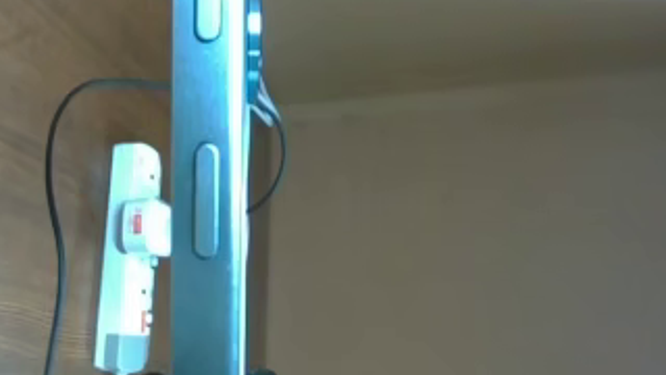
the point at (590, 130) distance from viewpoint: 92.8cm.
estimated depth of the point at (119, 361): 55.8cm.
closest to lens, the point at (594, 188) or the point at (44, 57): The point at (44, 57).
